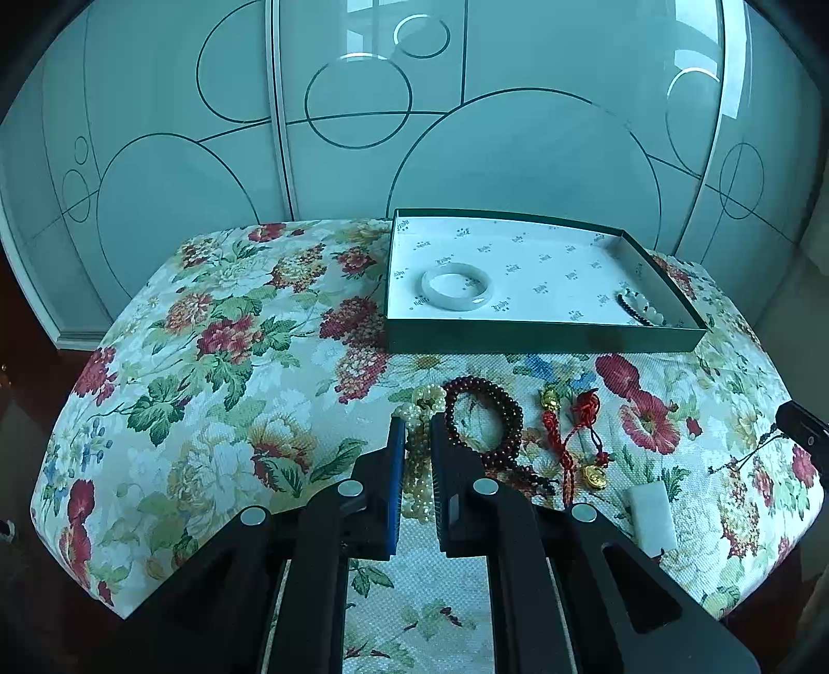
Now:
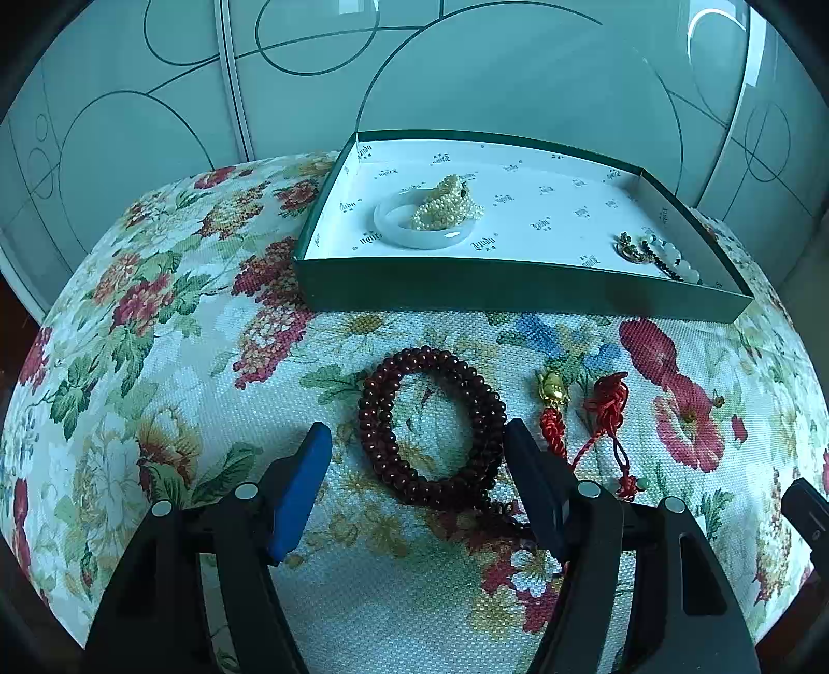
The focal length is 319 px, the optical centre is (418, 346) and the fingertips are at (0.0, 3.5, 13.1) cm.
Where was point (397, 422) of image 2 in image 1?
[456, 422]
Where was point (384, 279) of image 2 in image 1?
[440, 333]
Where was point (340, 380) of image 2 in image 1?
[415, 398]
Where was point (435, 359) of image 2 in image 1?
[477, 383]
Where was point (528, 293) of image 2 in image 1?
[533, 341]
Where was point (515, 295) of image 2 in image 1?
[524, 343]
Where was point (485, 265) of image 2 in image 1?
[505, 327]
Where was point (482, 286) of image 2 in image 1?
[503, 339]
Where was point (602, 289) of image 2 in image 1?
[584, 336]
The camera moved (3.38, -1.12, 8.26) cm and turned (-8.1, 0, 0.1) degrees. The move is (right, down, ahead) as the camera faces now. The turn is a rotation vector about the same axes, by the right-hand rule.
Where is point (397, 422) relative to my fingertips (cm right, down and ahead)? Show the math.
Same point in image 1: (456, 422)
Lens distortion: small
With the camera's turn undone = (456, 422) rotated by (8.1, 0, -0.1) degrees = (455, 376)
Disparity in x = 455 − 397 = 58 px
Pixels from centre = 455 − 418 = 37 px
Depth = (focal length × move right − pixels from centre × move ahead) / disparity = (319 × 3.38 − 37 × 8.26) / 58 = (1078.22 − 305.62) / 58 = 772.6 / 58 = 13.3 cm
Right of the camera = (x − centre x) × depth / focal length = (397 − 418) × 13.3 / 319 = -0.9 cm
Down from the camera = (y − centre y) × depth / focal length = (422 − 346) × 13.3 / 319 = 3.2 cm
From the fingertips = (right, down, depth) − fingertips = (-0.9, 3.2, 13.3) − (0.0, 3.5, 13.1) = (-0.9, -0.3, 0.2) cm
Would the fingertips close on that exact spot? yes
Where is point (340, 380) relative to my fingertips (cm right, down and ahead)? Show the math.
Same point in image 1: (415, 398)
Lens distortion: small
With the camera's turn undone = (415, 398) rotated by (8.1, 0, -0.1) degrees = (415, 352)
Disparity in x = 415 − 340 = 75 px
Pixels from centre = 415 − 418 = -3 px
Depth = (focal length × move right − pixels from centre × move ahead) / disparity = (319 × 3.38 − (-3) × 8.26) / 75 = (1078.22 − (-24.78)) / 75 = 1103 / 75 = 14.7 cm
Right of the camera = (x − centre x) × depth / focal length = (340 − 418) × 14.7 / 319 = -3.6 cm
Down from the camera = (y − centre y) × depth / focal length = (380 − 346) × 14.7 / 319 = 1.6 cm
From the fingertips = (right, down, depth) − fingertips = (-3.6, 1.6, 14.7) − (0.0, 3.5, 13.1) = (-3.6, -1.9, 1.6) cm
Would the fingertips close on that exact spot? no
